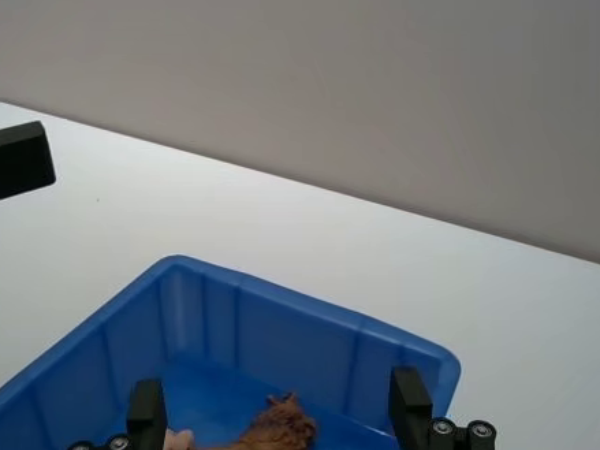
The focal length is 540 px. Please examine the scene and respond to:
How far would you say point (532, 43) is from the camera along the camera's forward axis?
427mm

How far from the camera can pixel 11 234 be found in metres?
0.449

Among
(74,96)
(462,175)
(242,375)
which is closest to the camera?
(242,375)

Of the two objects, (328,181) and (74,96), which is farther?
(74,96)

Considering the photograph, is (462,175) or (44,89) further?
(44,89)

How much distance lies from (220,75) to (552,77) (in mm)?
304

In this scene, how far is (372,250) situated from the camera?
1.521ft

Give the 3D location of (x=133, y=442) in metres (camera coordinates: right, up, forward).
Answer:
(-0.047, -0.062, 0.147)

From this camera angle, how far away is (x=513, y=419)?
12.85 inches

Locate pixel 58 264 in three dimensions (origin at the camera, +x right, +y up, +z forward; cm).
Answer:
(-19.6, -3.2, 42.2)

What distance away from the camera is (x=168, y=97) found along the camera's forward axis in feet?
1.943

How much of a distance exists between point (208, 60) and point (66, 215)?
0.691 ft

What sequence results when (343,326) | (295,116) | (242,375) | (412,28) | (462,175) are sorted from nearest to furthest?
(343,326)
(242,375)
(412,28)
(462,175)
(295,116)

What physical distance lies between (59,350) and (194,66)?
1.261 feet

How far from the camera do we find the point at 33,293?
1.290ft

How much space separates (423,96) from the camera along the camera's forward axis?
0.481 m

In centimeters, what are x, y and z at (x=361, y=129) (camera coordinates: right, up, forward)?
(5.7, 9.0, 51.9)

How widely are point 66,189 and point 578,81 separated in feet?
1.490

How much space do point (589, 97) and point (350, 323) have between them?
283 millimetres

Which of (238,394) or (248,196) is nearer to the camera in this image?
(238,394)

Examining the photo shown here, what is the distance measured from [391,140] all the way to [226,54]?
0.606 ft

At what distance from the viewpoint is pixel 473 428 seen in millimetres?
152

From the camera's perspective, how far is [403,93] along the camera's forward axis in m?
0.487
